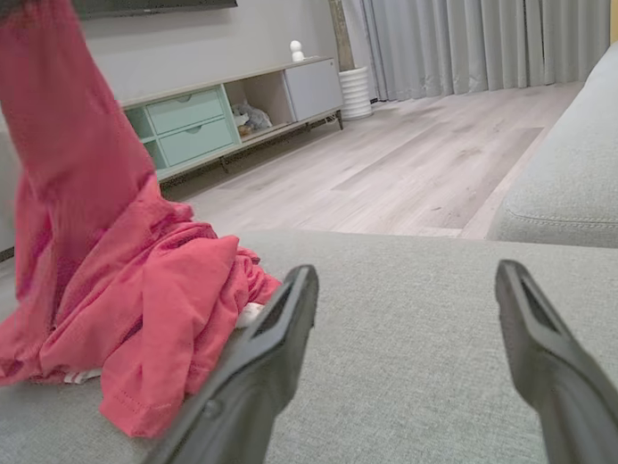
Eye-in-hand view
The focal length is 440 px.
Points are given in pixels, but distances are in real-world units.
The direct distance between point x=229, y=45 and point x=212, y=99 works out to 67 centimetres.
Looking through the camera, point x=371, y=160 is about 222 centimetres away.
Point x=212, y=99 sits 236 centimetres from the camera.
From where the picture was taken, point x=229, y=45 is about 284 centimetres away.
From the lens, point x=0, y=214 is about 208 centimetres away.
Looking through the camera, point x=252, y=39 is about 296 centimetres away.
From the viewpoint of this photo, point x=432, y=95 is 369 centimetres away.
